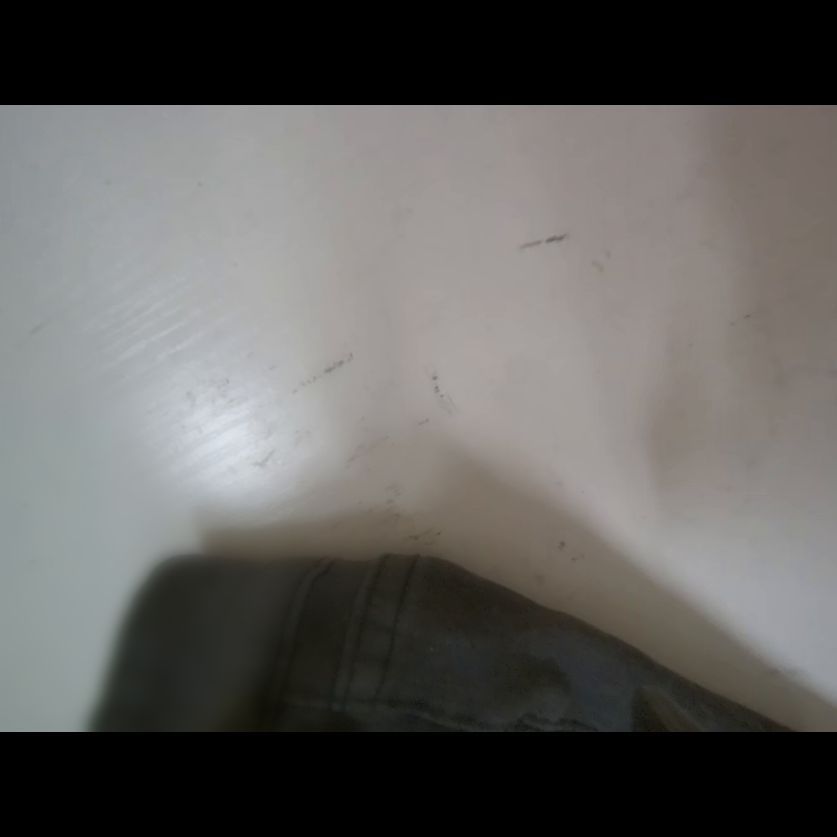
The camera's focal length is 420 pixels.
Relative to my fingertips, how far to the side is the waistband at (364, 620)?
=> 0.021 metres left
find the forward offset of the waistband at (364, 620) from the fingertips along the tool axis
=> 0.029 metres
